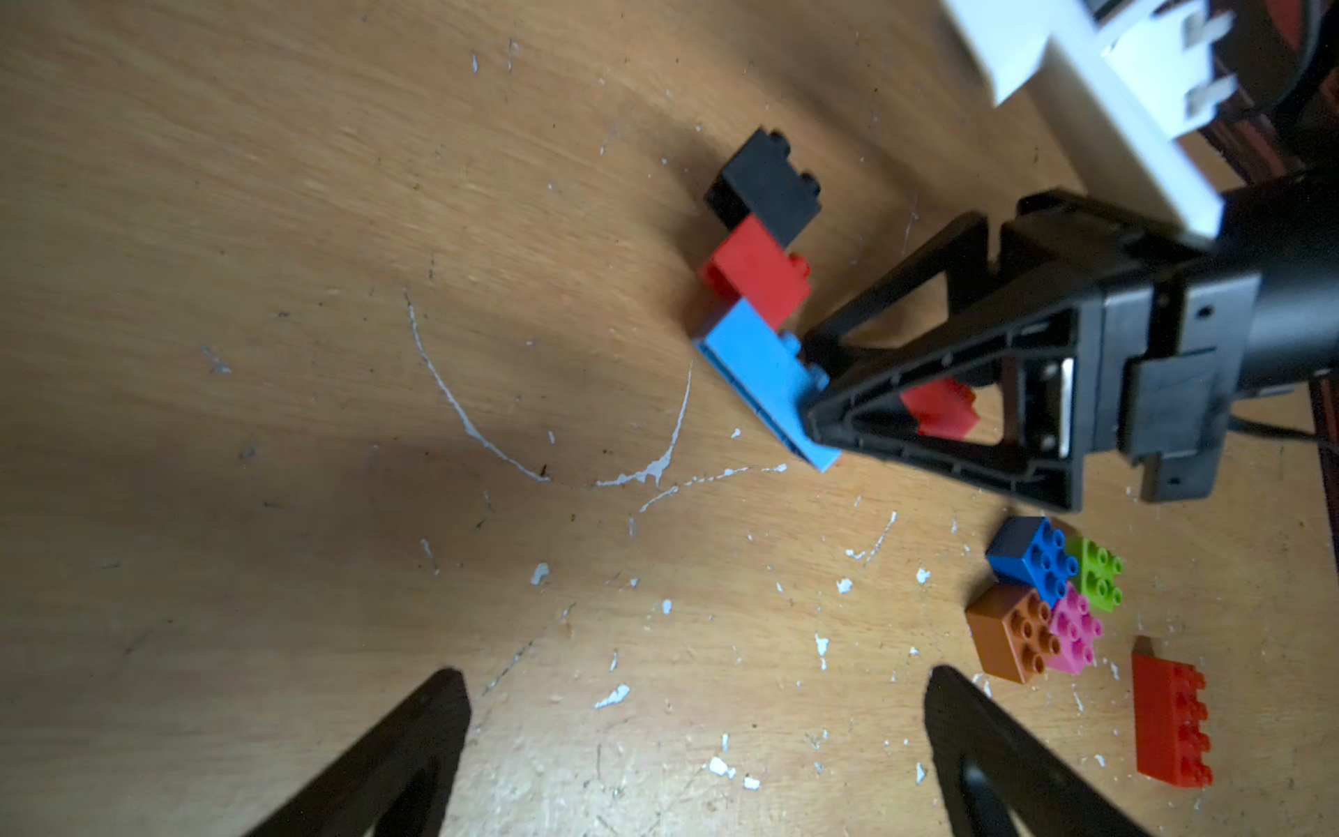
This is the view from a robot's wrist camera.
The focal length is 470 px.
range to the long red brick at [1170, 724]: 10.8 inches
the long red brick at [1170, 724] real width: 1.6 inches
